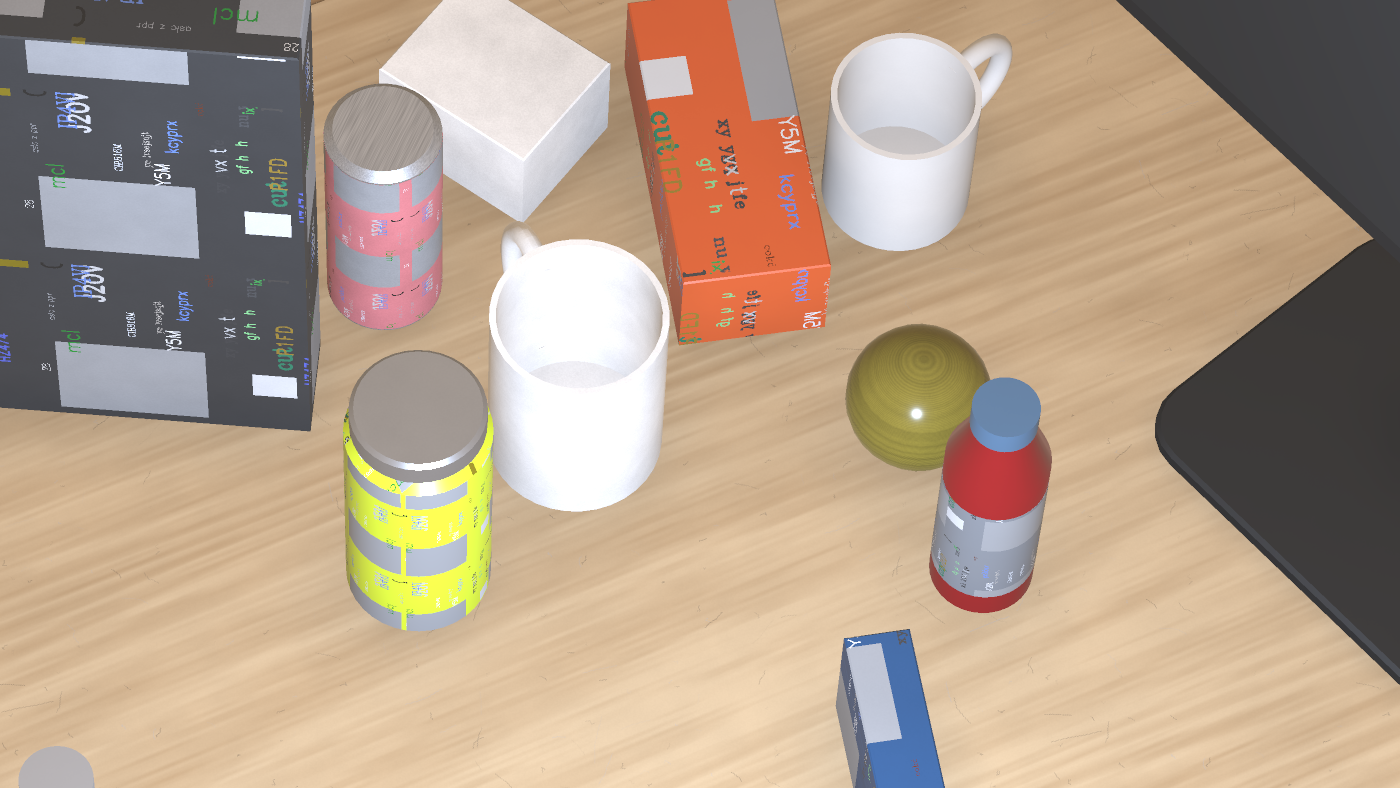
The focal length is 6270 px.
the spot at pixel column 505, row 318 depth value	2.80 m.
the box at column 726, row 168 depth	2.87 m.
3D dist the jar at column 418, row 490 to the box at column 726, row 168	0.26 m.
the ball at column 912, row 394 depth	2.80 m.
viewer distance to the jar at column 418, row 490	2.69 m.
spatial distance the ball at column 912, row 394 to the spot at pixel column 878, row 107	0.18 m.
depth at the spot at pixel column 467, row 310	2.89 m.
